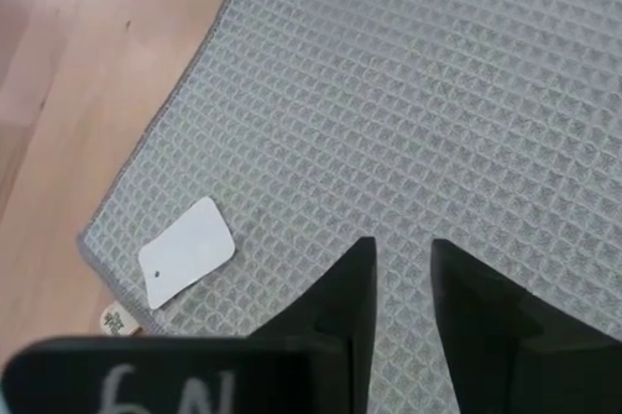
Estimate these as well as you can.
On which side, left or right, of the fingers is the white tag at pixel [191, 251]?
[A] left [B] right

A

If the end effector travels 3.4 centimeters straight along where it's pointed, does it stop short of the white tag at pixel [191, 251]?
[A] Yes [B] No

A

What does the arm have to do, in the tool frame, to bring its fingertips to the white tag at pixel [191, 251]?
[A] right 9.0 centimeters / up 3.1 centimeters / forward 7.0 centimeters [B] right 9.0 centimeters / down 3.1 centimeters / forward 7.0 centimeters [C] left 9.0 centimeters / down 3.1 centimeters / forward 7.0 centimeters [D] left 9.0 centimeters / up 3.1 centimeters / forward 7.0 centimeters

C

